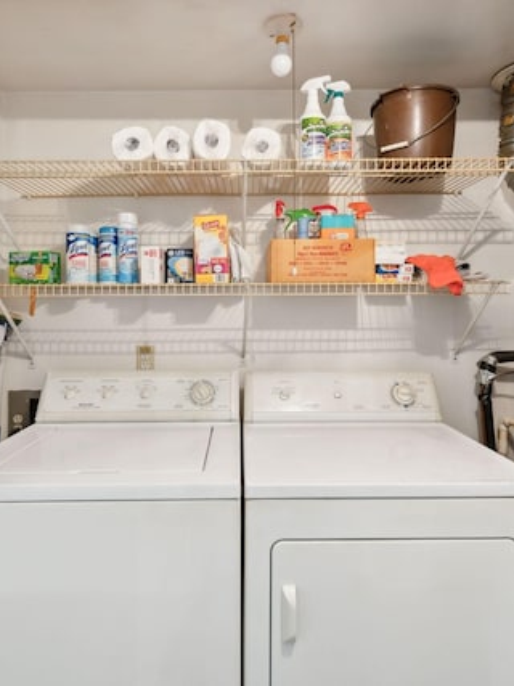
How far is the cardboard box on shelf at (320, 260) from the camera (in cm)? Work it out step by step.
Edge pixels: (267, 260), (375, 260)
True span: about 39.1 cm
Span in the image = 375 - 267 = 108 px
Focal length: about 480 px
Depth = focal length * true span / span in the image = 480 * 39.1 / 108 = 173.8 cm
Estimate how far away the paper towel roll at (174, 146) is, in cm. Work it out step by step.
Edge pixels: (153, 143), (190, 143)
True span: about 13.0 cm
Span in the image = 190 - 153 = 37 px
Depth = focal length * true span / span in the image = 480 * 13.0 / 37 = 168.6 cm
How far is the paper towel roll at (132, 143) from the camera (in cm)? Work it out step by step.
Edge pixels: (110, 143), (153, 143)
True span: about 14.7 cm
Span in the image = 153 - 110 = 43 px
Depth = focal length * true span / span in the image = 480 * 14.7 / 43 = 164.1 cm
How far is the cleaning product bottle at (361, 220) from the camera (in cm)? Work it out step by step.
Edge pixels: (357, 200), (367, 236)
True span: about 14.2 cm
Span in the image = sqrt((367 - 357)^2 + (236 - 200)^2) = 37 px
Depth = focal length * true span / span in the image = 480 * 14.2 / 37 = 184.2 cm
